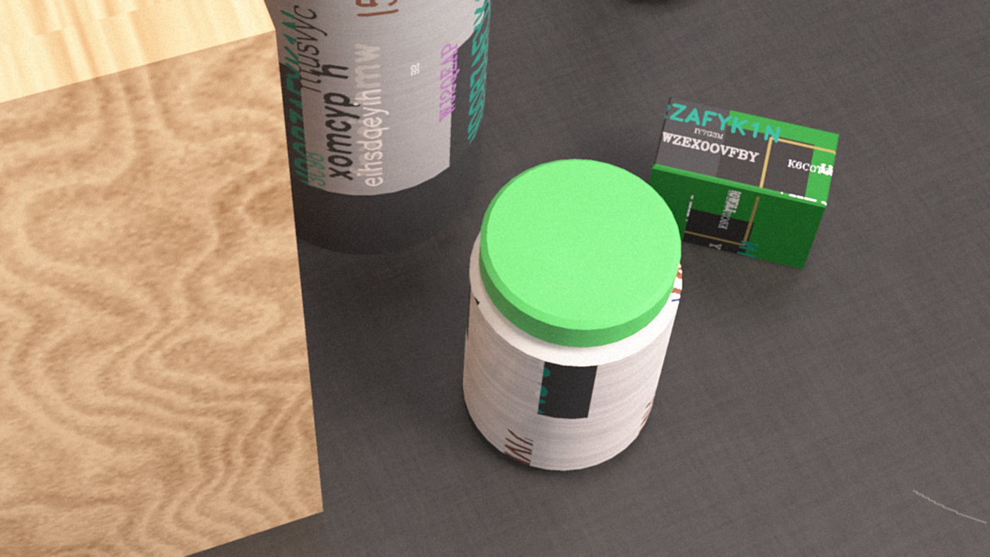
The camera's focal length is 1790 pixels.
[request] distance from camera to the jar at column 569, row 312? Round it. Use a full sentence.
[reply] The camera sees the jar at column 569, row 312 at a depth of 0.54 metres.
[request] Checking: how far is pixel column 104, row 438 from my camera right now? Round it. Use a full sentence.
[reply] Pixel column 104, row 438 appears at a camera distance of 0.51 metres.
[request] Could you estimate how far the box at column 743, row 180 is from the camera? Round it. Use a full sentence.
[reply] The camera sees the box at column 743, row 180 at a depth of 0.63 metres.
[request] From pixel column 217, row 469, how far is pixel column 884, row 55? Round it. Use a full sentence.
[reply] A straight line from pixel column 217, row 469 to pixel column 884, row 55 would be 0.33 metres long.
